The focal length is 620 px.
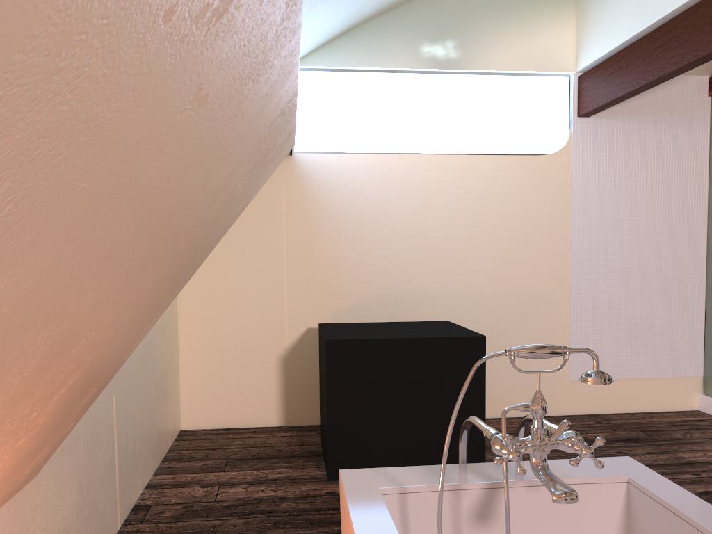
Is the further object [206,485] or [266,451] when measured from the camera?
[266,451]

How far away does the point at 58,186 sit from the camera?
0.53 meters

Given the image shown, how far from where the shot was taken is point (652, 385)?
468 cm

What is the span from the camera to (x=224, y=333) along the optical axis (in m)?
4.29

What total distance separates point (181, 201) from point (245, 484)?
2.59 metres

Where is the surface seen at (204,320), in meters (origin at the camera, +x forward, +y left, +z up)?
(4.27, 1.05, -0.20)

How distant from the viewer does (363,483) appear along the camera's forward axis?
1522 mm

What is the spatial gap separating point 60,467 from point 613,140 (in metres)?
4.14

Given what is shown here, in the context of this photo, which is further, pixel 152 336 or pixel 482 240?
pixel 482 240

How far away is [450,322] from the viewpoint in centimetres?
404

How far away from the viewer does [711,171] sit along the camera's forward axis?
4573mm

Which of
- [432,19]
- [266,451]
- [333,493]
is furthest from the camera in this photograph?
[432,19]

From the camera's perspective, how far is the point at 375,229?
436 centimetres

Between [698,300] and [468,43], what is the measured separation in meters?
2.57

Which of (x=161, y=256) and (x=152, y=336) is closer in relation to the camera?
(x=161, y=256)

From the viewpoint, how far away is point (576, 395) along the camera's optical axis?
4.62 metres

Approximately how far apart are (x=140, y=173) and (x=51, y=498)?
5.54ft

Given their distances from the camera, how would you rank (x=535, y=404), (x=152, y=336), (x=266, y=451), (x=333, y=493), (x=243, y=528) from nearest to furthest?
(x=535, y=404)
(x=243, y=528)
(x=333, y=493)
(x=152, y=336)
(x=266, y=451)

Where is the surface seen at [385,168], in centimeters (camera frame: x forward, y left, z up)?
(435, -21, 87)

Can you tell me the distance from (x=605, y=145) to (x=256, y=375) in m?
3.03

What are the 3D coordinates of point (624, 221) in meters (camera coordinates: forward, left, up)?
(4.55, -1.98, 0.52)

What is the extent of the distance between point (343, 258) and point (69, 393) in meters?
3.09

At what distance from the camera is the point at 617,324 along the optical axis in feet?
15.1
